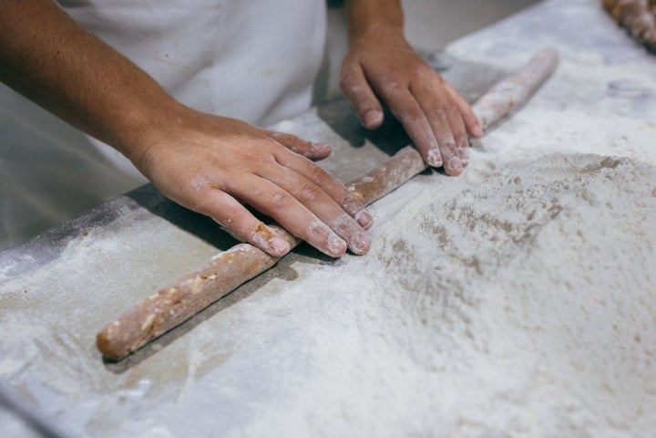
Question: Which one's nearer, the long dough roll at (257, 261) or point (394, 173)? Answer in a sentence.
Answer: Of the long dough roll at (257, 261) and point (394, 173), nearest the camera position is the long dough roll at (257, 261).

Question: Work out whether point (243, 13) or point (601, 268) is the more distant one. Answer in a sentence.
Answer: In terms of distance to the camera, between point (243, 13) and point (601, 268) the larger belongs to point (243, 13).

Question: Depth reading at point (40, 329)? (in cm) Answer in a sentence.
Answer: The z-distance from the camera to point (40, 329) is 64.2 centimeters.

Question: Report the point-to-point distance between point (40, 329) and the long dough roll at (257, 261). (in cm) Answer in a sentence.
Answer: The distance separating point (40, 329) and the long dough roll at (257, 261) is roughly 17.6 centimeters.

Question: Between point (394, 173) and point (243, 13), how far is it? (in cm) Answer in a sentence.
Answer: From point (243, 13) to point (394, 173) it is 26.1 centimeters.

